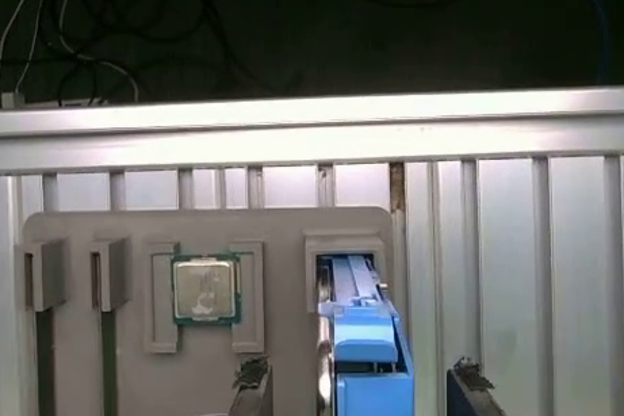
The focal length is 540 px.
the processor chip located at (205, 281) width (m) = 0.034
